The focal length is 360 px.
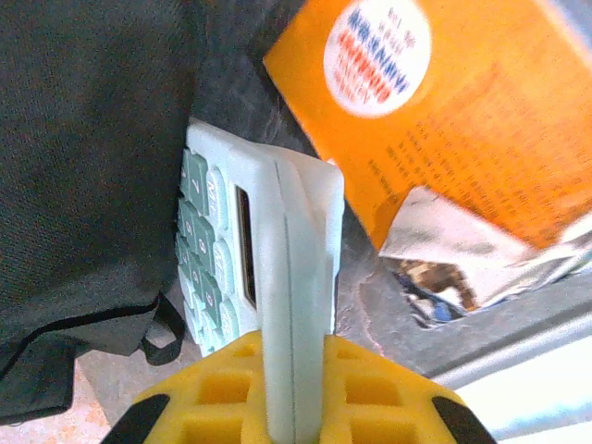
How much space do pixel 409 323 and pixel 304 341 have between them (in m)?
0.15

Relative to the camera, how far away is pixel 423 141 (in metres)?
0.15

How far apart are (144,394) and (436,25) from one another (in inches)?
6.00

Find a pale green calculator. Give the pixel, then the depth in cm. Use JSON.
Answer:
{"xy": [277, 240], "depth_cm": 5.4}

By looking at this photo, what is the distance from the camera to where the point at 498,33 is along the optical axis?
0.13 metres

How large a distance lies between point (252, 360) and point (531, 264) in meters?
0.11

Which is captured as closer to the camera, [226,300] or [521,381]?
[226,300]

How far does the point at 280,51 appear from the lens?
18.5 centimetres

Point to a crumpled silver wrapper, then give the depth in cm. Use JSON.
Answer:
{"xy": [462, 259], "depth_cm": 14.7}

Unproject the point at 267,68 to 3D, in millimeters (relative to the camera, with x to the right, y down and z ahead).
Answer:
(-17, -81, 194)

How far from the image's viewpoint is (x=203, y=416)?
5.8cm

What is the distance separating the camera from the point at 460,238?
14.6cm

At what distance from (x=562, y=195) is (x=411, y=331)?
0.319ft

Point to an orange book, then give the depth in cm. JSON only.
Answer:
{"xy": [453, 120], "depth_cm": 14.1}

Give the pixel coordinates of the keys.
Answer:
[205,259]

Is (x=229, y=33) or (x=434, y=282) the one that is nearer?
(x=434, y=282)

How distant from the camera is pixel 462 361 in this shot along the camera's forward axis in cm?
17.2

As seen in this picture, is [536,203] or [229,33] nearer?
[536,203]

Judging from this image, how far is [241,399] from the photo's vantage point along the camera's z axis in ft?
0.23

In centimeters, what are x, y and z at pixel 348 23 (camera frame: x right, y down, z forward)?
(2.2, -8.7, 16.0)

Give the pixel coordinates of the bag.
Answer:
[92, 157]

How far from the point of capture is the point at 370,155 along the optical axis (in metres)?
0.17
